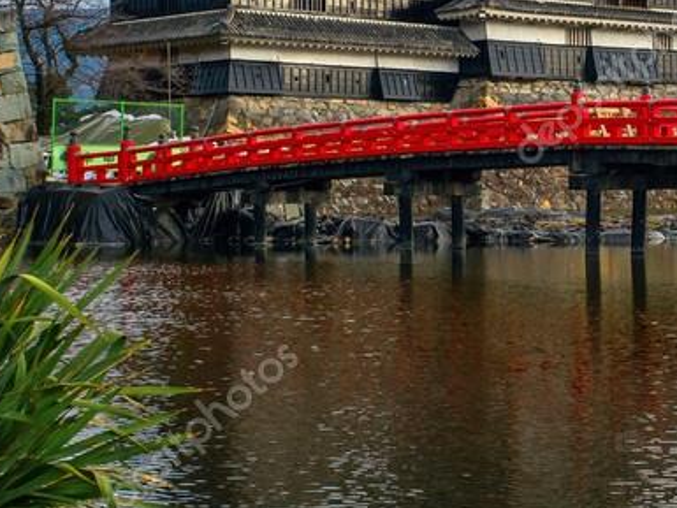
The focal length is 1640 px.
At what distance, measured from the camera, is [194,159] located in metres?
36.3

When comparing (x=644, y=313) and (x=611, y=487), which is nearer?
(x=611, y=487)

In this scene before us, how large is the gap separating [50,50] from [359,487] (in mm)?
42105

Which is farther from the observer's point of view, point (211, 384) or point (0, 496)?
point (211, 384)

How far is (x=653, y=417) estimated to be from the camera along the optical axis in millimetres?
15004

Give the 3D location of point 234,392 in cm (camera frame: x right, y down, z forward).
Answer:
(-101, 137, 1658)

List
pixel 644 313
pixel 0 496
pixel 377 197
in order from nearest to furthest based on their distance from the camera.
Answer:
pixel 0 496 → pixel 644 313 → pixel 377 197

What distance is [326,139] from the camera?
35233 millimetres

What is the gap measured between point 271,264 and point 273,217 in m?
8.41

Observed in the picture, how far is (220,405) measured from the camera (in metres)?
15.9

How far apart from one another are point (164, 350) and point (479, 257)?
59.1 ft

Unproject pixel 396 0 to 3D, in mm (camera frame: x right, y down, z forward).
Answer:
(1858, -8178, 52716)

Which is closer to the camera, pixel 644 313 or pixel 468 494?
pixel 468 494

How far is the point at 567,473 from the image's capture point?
1269cm

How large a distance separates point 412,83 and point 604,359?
3416 cm

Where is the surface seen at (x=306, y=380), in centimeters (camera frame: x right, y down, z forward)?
(-32, 132, 1744)

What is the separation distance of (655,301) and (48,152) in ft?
59.1

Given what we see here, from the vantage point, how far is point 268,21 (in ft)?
161

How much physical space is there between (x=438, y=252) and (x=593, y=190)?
19.7 ft

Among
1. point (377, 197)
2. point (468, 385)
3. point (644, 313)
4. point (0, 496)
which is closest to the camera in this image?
point (0, 496)

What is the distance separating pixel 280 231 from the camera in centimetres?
4033

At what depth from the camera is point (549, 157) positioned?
32.9 metres

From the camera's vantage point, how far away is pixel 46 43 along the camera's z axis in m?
51.5
